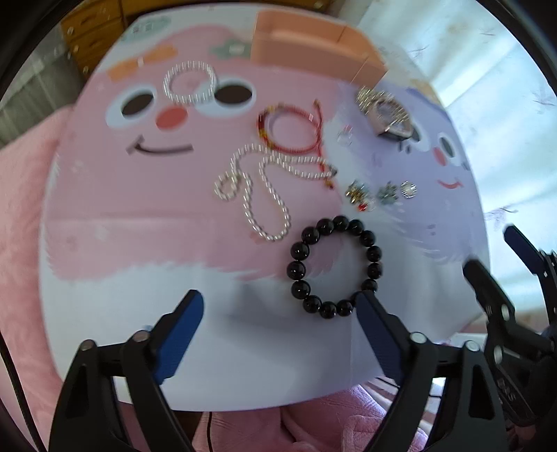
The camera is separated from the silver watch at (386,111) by 9.0 in.
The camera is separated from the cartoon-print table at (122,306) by 5.5 in.
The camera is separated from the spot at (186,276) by 6.2 in.
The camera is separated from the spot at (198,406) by 5.4 in.
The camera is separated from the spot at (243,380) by 6.0 in.
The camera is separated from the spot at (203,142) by 7.0 in.
